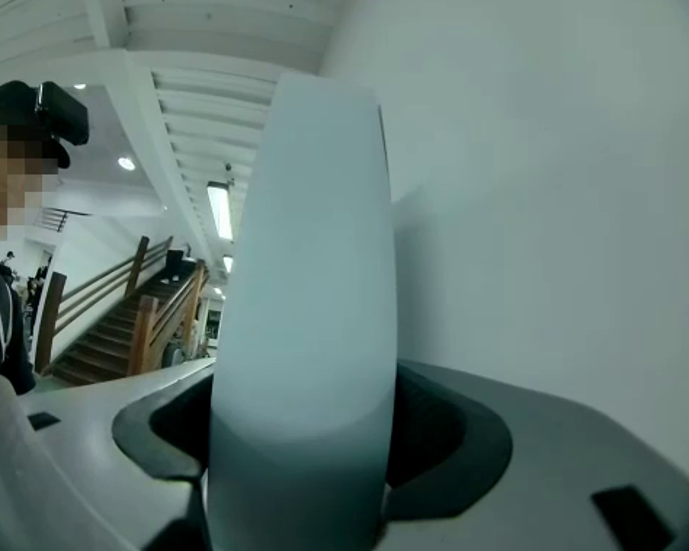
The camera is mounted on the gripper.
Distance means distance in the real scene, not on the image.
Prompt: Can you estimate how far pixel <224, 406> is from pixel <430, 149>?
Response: Around 0.216 metres

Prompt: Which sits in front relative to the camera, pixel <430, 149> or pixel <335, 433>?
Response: Pixel <335, 433>

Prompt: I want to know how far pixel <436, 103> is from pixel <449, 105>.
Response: Around 0.019 metres

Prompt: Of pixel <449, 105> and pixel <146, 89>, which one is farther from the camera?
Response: Pixel <146, 89>

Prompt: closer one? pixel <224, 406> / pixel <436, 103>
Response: Pixel <224, 406>

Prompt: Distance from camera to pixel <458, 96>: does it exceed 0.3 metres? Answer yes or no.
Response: No

